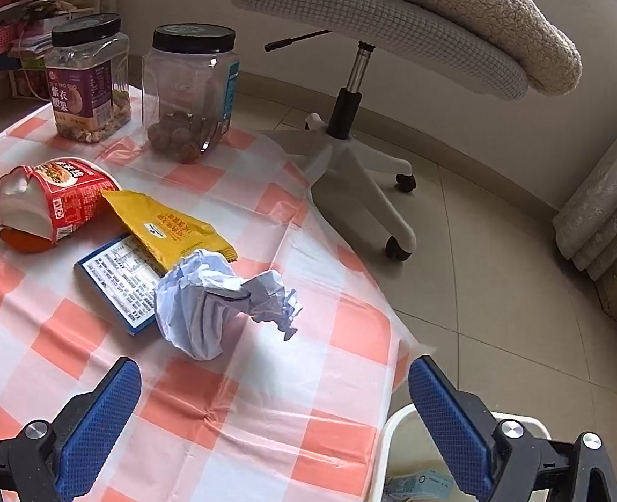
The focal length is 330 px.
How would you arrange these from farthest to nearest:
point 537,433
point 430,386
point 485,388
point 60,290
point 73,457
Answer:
point 485,388, point 537,433, point 60,290, point 430,386, point 73,457

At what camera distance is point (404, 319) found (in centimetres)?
65.0

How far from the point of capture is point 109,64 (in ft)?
1.011

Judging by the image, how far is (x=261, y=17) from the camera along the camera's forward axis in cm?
96.2

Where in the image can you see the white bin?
[395, 434]

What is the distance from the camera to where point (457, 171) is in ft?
3.918

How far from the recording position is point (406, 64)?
0.987 meters

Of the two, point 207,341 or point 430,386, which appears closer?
point 430,386

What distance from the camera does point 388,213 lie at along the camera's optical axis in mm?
701

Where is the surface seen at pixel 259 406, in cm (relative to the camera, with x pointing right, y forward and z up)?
(-3.3, 21.5, -11.0)

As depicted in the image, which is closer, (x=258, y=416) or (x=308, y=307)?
(x=258, y=416)

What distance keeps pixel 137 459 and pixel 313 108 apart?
122.9 cm

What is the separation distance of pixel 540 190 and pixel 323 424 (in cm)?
139.0

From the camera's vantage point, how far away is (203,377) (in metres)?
0.217

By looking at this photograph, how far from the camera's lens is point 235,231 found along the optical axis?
0.318 metres

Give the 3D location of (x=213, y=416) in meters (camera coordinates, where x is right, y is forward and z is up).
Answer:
(-0.064, 0.200, -0.114)

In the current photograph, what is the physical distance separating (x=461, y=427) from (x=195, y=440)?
180mm

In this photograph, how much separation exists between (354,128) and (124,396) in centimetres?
124.2
